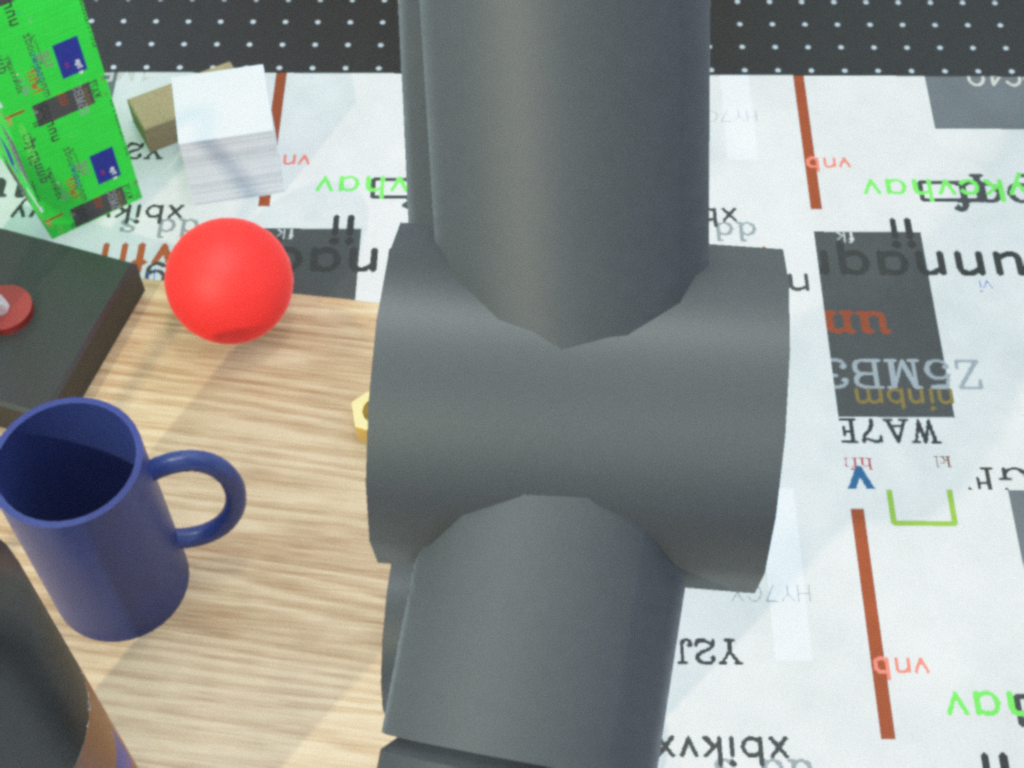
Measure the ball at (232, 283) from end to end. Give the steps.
Real span ~ 6.5 cm
Edges: (175, 245), (281, 316)
Span in the image = sqrt((281 - 175)**2 + (316 - 245)**2) = 128 px
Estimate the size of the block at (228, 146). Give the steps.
Real span ~ 7.2 cm
Edges: (217, 71), (236, 199)
Span in the image = sqrt((236 - 217)**2 + (199 - 71)**2) = 129 px
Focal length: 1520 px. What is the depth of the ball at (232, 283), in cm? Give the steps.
Distance = focal length * real span / span in the image = 1520 * 6.5 / 128 = 77.2 cm
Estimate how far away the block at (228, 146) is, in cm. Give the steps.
Distance = focal length * real span / span in the image = 1520 * 7.2 / 129 = 84.8 cm
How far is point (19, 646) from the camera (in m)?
0.465
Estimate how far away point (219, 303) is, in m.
0.770
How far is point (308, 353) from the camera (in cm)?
81.5
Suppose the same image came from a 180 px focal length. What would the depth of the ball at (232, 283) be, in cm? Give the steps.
Distance = focal length * real span / span in the image = 180 * 6.5 / 128 = 9.1 cm
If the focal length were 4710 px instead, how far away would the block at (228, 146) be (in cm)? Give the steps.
Distance = focal length * real span / span in the image = 4710 * 7.2 / 129 = 262.9 cm
